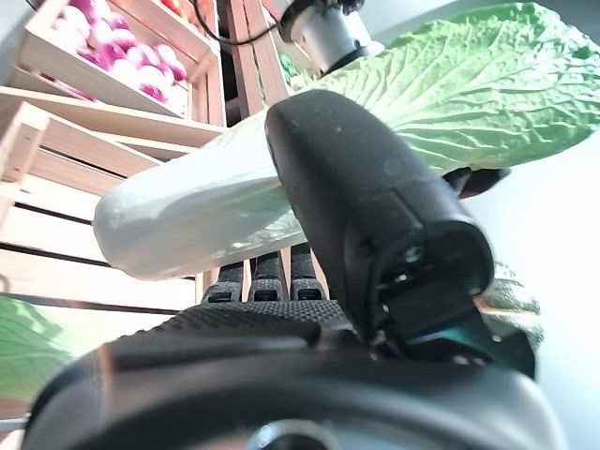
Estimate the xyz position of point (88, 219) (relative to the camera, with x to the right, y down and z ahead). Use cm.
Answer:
(-35.9, 0.0, 49.5)

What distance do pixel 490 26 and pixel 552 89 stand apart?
0.176ft

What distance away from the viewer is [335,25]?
8.68 inches

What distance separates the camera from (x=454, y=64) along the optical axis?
0.158 metres

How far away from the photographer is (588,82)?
170 millimetres

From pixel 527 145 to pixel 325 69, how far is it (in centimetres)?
15.5

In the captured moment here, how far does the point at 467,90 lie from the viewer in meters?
0.154

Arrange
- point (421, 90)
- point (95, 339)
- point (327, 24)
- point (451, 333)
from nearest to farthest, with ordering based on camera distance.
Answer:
point (451, 333) → point (421, 90) → point (327, 24) → point (95, 339)

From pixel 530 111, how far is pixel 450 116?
0.217 ft

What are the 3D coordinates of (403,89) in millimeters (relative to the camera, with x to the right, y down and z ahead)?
(55, -67, 147)

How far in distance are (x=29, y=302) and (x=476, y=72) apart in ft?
1.812

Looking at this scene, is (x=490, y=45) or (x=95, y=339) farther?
(x=95, y=339)

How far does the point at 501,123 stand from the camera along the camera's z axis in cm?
16.2

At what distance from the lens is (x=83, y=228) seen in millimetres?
482

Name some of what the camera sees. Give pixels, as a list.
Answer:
- white stem (187, 219)

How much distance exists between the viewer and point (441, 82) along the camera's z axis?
0.145m

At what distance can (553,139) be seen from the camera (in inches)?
6.79

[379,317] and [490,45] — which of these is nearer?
[379,317]
